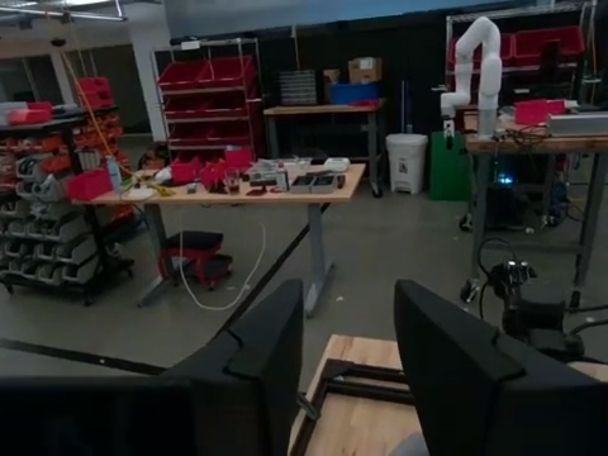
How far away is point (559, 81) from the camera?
3.73m

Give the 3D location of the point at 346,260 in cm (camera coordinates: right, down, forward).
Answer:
(35.4, 26.8, 339.4)

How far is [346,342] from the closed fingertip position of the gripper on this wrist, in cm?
91.5

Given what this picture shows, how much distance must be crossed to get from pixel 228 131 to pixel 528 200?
3.82 m

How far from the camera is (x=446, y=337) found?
7.4 cm

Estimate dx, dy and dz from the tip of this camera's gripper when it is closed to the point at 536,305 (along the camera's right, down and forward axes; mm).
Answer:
(316, 91, 457)

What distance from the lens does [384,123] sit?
5.14m

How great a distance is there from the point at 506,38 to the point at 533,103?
2.20m

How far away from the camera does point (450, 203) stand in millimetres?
4416

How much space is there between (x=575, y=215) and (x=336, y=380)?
3674mm

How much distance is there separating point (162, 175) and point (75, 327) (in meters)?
1.20

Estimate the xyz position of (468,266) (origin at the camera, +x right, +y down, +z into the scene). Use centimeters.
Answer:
(125.8, 29.6, 309.0)

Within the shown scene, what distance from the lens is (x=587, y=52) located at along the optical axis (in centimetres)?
409.5

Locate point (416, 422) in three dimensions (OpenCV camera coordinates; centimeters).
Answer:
(20.8, 36.0, 74.5)

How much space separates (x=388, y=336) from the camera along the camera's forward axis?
2394 millimetres

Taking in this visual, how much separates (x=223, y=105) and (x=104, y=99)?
175.2 cm

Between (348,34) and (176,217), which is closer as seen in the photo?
(176,217)

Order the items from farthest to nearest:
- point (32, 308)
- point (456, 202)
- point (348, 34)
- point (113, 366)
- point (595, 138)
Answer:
point (348, 34) > point (456, 202) > point (32, 308) > point (113, 366) > point (595, 138)

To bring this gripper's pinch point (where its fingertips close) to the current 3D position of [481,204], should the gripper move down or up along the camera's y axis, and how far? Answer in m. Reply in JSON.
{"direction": "up", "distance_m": 0.160}

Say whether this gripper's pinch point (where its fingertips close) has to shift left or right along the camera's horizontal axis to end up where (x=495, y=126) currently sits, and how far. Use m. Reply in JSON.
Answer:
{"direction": "right", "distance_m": 1.077}

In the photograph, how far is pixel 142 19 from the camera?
18.823ft

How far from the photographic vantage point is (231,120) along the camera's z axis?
214.34 inches

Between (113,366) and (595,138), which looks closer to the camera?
(595,138)

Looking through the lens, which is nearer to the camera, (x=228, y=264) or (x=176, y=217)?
(x=228, y=264)

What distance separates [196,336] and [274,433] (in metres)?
2.70

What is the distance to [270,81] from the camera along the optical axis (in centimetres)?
547.8

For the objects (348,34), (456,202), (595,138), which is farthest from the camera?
(348,34)
